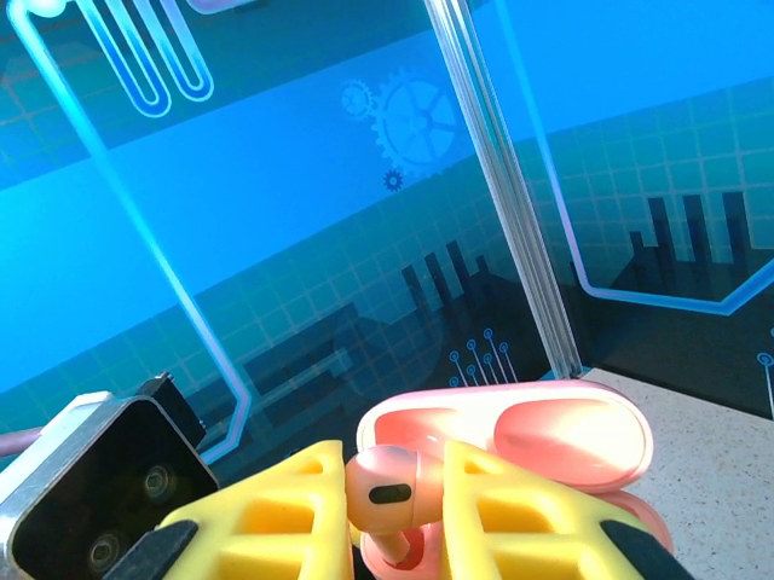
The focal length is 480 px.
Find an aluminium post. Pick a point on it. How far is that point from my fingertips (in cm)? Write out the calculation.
Where the fingertips would meet: pixel (395, 470), depth ≈ 9.3 cm
Aluminium post: pixel (508, 193), depth ≈ 75.8 cm
Forward = object depth − fingertip depth = 75.8 − 9.3 = 66.5 cm
Right of the fingertips ≈ 19.1 cm
Down from the fingertips ≈ -19.7 cm
Total distance = √(forward² + right² + down²) = √(66.5² + 19.1² + (-19.7)²) = 71.9 cm
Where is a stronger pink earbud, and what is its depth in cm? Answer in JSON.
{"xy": [393, 489], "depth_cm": 8.2}
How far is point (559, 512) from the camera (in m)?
0.065
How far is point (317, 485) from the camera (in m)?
0.073
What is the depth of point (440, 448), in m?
0.104
